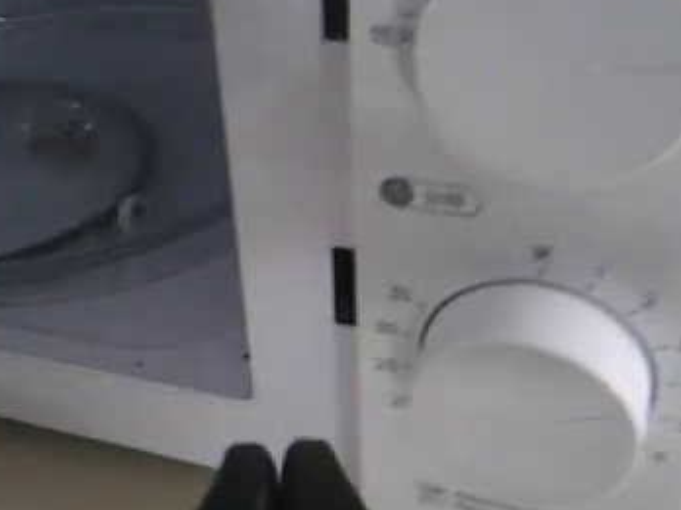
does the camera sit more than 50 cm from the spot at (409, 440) no
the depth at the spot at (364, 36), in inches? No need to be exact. Roughly 7 in from the viewpoint.
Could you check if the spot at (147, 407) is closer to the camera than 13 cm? no
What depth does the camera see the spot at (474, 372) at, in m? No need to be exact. Estimated at 0.19 m.
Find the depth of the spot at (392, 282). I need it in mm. It's about 199 mm away.
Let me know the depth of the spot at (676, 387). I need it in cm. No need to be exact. Close to 19 cm.
